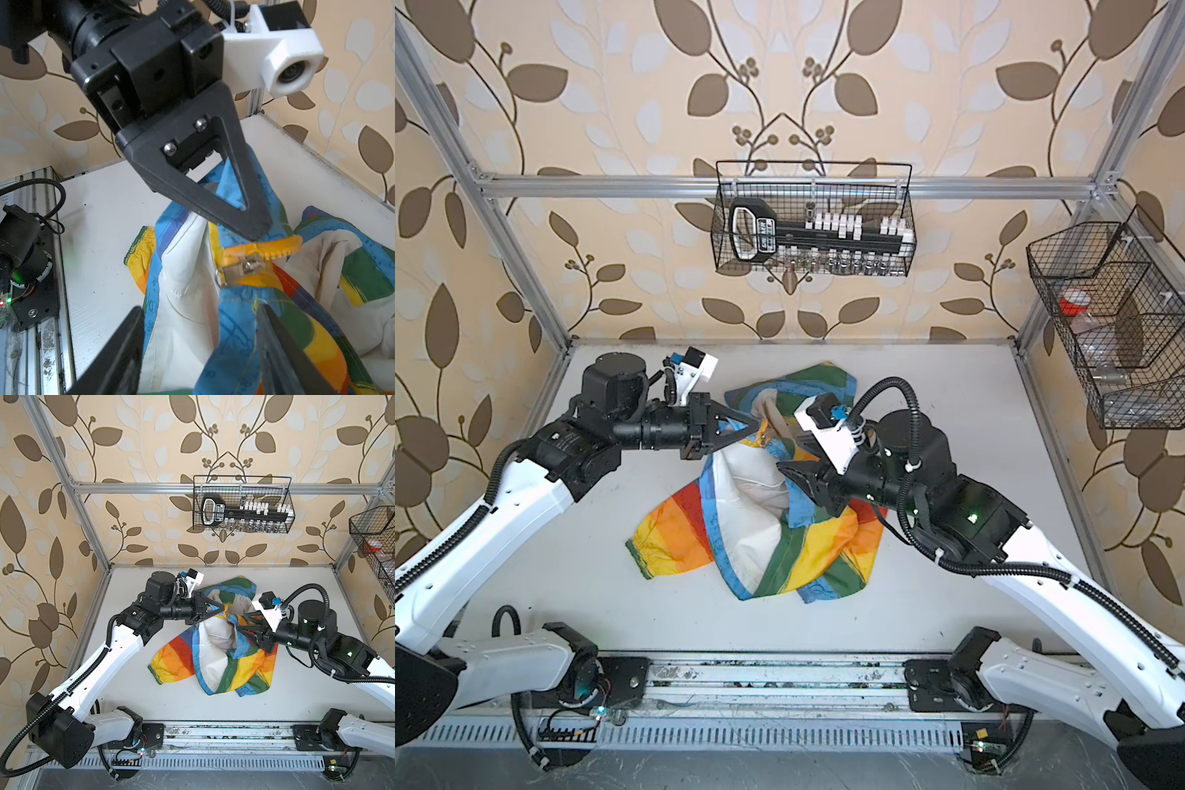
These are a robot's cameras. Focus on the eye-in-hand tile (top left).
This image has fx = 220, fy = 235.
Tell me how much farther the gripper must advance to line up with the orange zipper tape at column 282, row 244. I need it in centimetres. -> 4.0 centimetres.
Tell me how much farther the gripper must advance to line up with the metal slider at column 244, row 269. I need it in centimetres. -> 3.1 centimetres.
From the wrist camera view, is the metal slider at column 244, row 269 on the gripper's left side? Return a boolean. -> False
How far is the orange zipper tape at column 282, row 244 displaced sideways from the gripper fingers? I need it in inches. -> 1.9 inches right.
